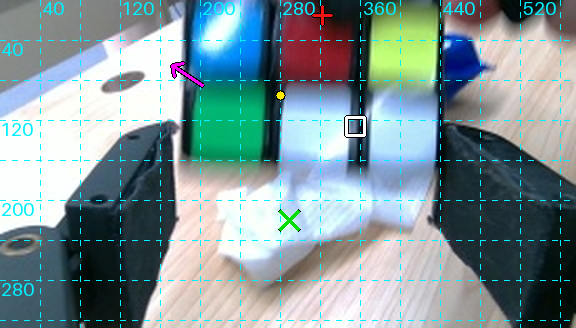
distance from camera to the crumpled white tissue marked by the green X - 22.8 cm.
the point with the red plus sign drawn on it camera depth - 10.5 cm.
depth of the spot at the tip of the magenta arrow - 48.2 cm.
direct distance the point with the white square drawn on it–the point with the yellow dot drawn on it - 2.0 cm.
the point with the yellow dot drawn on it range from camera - 11.3 cm.
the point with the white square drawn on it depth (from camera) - 11.3 cm.
